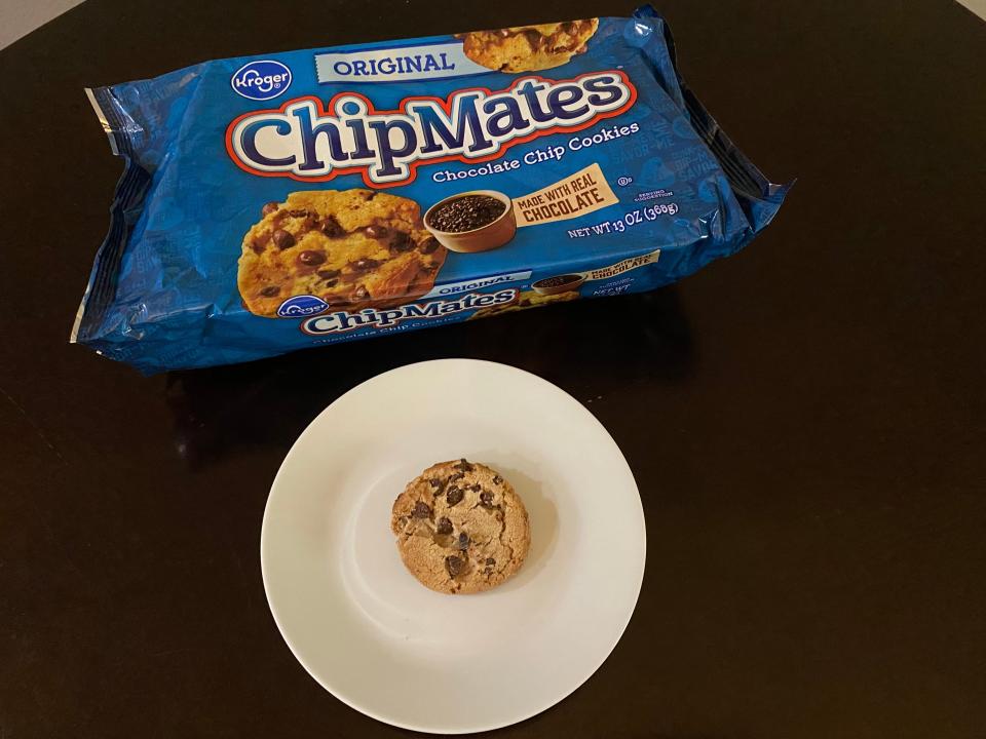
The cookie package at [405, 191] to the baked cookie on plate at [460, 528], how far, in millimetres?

138 millimetres.

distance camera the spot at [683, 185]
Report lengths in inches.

12.0 inches.

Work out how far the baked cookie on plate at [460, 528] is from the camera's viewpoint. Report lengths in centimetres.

27.9 centimetres.

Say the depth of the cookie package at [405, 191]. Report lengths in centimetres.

30.0 centimetres.

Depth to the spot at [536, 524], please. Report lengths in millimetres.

292 millimetres.

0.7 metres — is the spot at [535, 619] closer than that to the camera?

Yes.

